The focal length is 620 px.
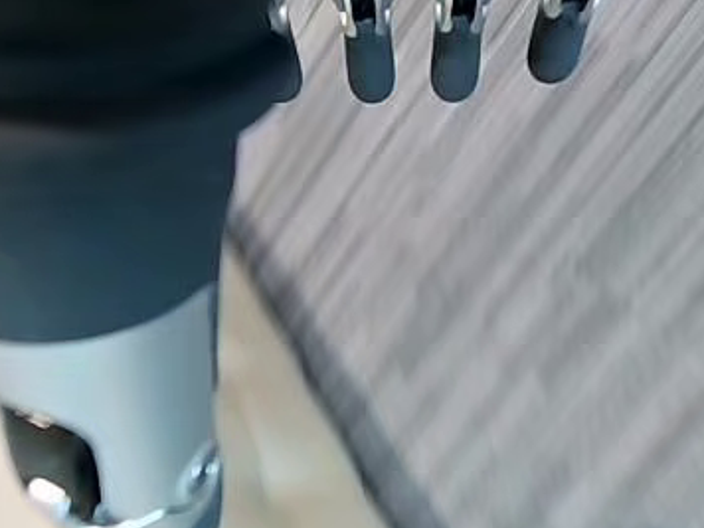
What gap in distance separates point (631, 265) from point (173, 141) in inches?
27.36

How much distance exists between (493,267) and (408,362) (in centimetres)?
17.1

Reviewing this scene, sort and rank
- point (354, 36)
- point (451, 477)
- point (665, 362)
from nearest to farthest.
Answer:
point (354, 36) < point (665, 362) < point (451, 477)

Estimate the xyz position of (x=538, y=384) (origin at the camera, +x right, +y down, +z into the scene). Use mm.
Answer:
(210, 134, 718)

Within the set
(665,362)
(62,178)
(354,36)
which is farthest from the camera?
(665,362)

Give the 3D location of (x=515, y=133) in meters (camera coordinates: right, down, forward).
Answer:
(0.213, -0.170, 0.803)

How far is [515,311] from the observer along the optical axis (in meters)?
0.754

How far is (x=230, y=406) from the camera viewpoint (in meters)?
0.774

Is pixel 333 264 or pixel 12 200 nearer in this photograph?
pixel 12 200

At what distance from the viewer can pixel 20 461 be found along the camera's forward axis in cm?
6.5

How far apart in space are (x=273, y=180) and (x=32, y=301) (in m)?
1.083

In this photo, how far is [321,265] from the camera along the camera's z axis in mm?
989

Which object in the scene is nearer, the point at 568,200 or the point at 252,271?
the point at 568,200

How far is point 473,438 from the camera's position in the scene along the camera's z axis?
29.83 inches

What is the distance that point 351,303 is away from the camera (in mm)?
932

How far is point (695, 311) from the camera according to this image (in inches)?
24.59

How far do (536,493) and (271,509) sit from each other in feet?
0.928

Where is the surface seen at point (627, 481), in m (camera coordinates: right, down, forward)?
(0.271, 0.212, 0.638)

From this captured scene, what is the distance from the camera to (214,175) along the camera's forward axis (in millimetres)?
59

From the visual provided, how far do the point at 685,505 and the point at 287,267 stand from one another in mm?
639

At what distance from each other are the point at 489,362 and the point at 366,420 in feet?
0.660

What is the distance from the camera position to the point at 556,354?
0.711 metres

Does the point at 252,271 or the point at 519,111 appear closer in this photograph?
the point at 519,111
